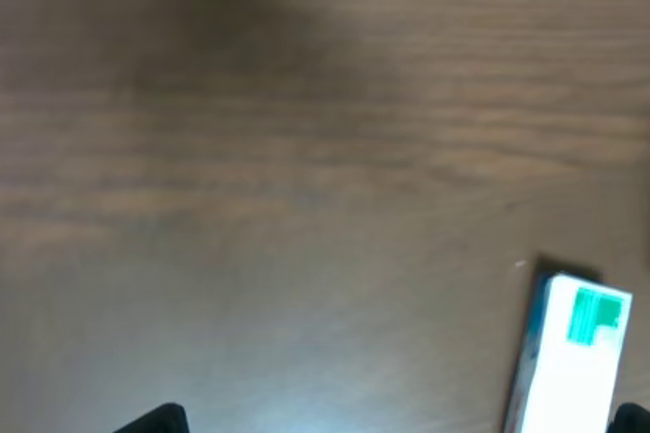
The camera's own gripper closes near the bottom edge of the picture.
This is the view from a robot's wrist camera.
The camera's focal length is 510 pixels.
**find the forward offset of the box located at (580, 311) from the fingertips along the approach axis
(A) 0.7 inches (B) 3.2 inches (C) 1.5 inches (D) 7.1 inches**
(D)

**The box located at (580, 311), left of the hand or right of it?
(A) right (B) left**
(A)

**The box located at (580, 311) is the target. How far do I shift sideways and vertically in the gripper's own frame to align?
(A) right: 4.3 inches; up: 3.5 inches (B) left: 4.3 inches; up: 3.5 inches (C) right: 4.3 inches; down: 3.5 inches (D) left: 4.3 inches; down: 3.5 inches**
(C)

